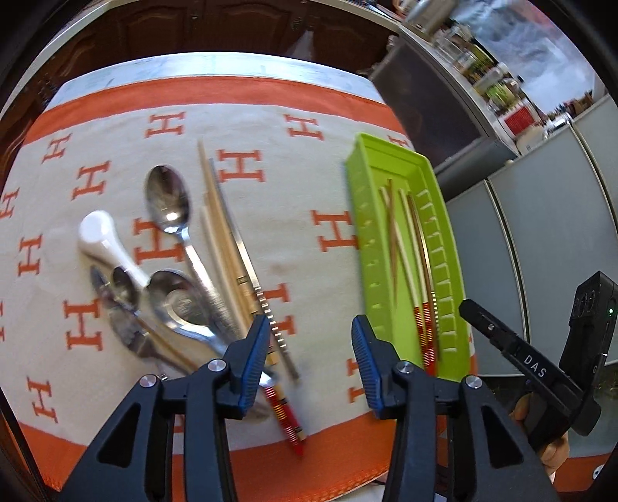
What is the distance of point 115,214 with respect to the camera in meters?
0.168

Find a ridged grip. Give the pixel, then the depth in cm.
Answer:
[251, 282], 19.8 cm

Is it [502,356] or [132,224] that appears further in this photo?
[502,356]

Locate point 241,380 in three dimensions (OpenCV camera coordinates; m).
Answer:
(-0.023, 0.042, 0.074)

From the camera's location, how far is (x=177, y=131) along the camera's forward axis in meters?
0.211

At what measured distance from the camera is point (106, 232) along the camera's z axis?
0.484ft

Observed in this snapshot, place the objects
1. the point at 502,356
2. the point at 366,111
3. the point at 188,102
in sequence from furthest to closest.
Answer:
the point at 502,356, the point at 366,111, the point at 188,102

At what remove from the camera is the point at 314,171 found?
0.257 meters

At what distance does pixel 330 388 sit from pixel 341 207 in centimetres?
18.6

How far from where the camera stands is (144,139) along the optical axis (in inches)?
7.68

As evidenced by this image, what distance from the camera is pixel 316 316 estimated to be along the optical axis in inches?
8.33

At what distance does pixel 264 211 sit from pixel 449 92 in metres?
0.730

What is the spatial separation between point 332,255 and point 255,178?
0.361 feet

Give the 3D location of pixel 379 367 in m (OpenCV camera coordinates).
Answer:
(0.026, 0.038, 0.076)

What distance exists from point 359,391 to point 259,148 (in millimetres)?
277

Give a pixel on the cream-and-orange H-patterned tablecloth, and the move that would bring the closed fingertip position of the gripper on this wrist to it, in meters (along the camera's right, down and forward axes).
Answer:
(294, 216), offset (-0.013, -0.080, 0.101)

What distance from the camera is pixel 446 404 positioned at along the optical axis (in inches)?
2.33

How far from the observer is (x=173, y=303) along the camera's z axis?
6.74 inches

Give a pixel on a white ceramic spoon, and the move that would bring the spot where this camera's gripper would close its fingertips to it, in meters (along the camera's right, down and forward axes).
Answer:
(104, 239), offset (-0.169, -0.053, 0.014)

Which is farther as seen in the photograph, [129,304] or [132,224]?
[132,224]
